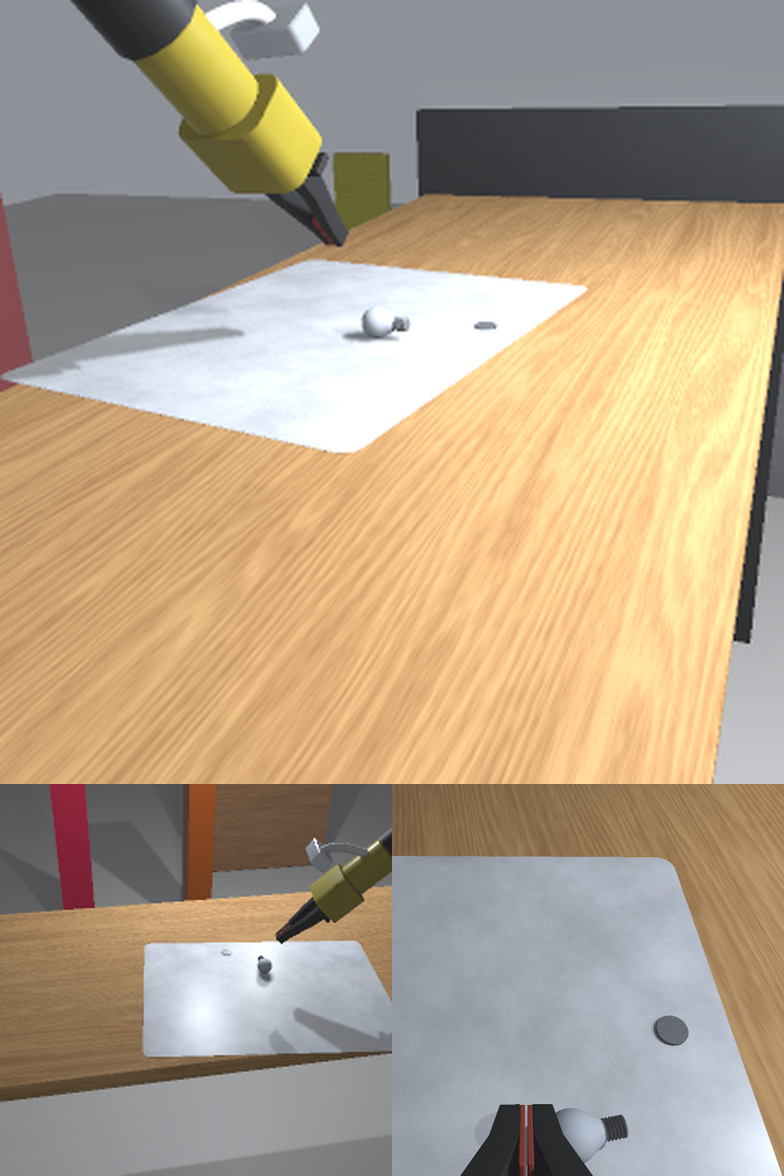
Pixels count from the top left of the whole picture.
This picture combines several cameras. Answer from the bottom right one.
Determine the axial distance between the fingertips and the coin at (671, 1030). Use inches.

4.7 in

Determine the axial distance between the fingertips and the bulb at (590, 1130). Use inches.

2.2 in

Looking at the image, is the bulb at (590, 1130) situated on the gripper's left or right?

right

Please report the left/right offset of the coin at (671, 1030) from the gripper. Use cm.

9.0 cm to the right

